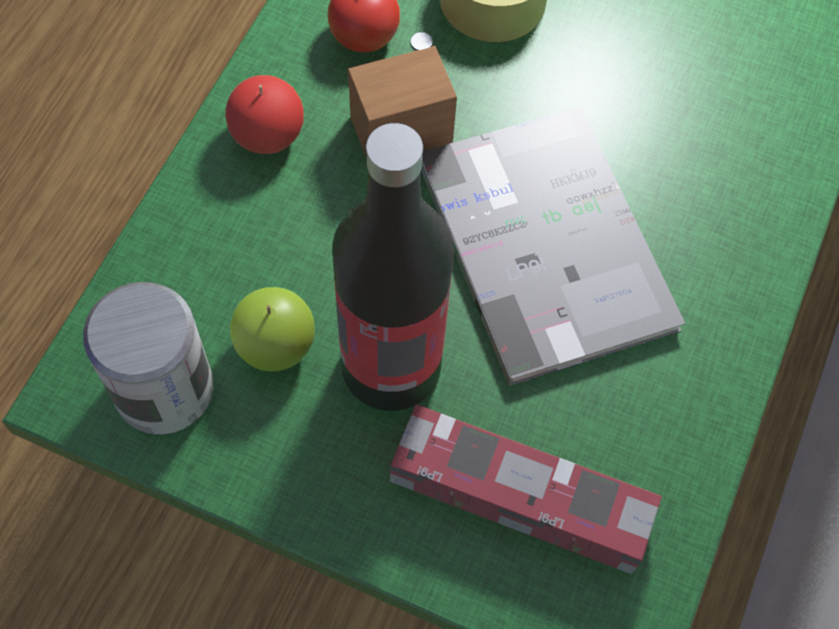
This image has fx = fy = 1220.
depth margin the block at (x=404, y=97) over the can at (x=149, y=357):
14.6 centimetres
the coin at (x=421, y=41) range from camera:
105.3 centimetres
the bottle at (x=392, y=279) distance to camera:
72.9 centimetres
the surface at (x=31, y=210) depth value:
166.8 centimetres
